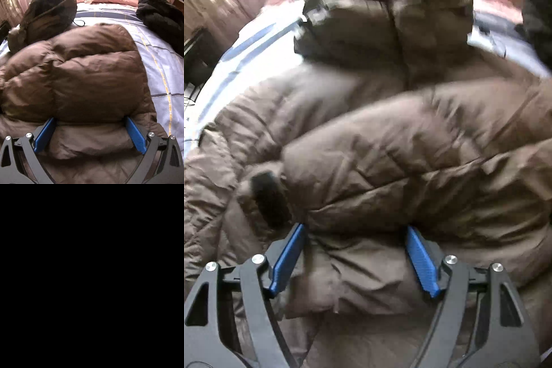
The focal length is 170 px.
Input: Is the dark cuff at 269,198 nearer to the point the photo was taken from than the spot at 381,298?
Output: nope
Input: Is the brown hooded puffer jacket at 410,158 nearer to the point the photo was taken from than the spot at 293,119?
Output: yep
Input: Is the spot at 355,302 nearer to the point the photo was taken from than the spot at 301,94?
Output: yep
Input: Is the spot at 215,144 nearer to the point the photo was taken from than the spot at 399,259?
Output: nope
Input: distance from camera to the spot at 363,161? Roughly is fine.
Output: around 10 centimeters
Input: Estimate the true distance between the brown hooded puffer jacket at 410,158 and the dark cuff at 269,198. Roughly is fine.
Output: around 10 centimeters
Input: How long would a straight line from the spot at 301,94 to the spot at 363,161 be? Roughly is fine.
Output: around 11 centimeters
